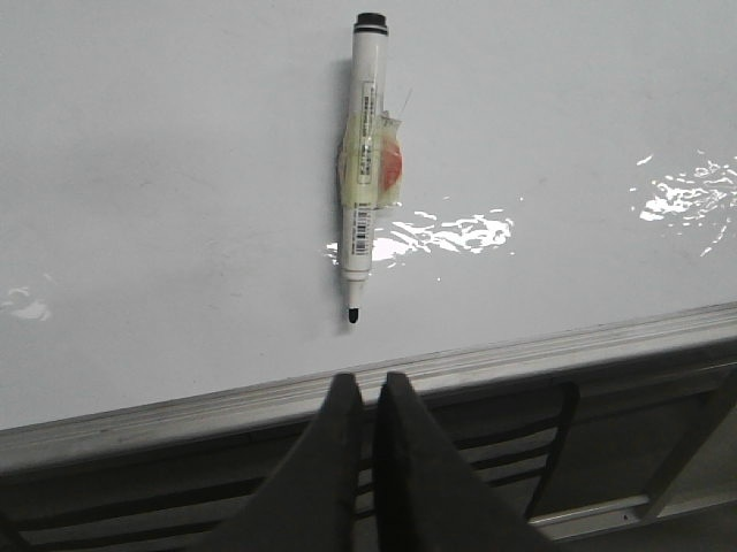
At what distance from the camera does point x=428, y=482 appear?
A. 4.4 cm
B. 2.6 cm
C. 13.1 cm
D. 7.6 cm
D

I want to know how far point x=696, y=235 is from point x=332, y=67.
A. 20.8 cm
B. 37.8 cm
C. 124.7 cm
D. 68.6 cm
A

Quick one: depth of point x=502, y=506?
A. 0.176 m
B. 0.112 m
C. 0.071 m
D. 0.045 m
C

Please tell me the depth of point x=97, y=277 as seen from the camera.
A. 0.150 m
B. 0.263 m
B

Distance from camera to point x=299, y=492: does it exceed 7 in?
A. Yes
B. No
B

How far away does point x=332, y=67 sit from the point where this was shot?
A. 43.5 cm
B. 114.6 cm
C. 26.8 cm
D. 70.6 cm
C

